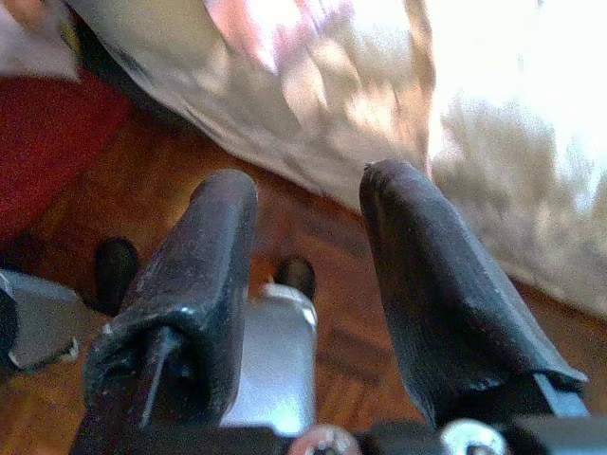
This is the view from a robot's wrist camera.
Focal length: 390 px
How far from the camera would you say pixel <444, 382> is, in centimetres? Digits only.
6.4

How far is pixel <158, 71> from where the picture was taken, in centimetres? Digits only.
29.4

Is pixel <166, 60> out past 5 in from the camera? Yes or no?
Yes

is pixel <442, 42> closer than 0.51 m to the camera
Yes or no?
Yes

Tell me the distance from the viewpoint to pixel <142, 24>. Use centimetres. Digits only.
25.3

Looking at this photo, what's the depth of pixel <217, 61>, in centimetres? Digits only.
26.0

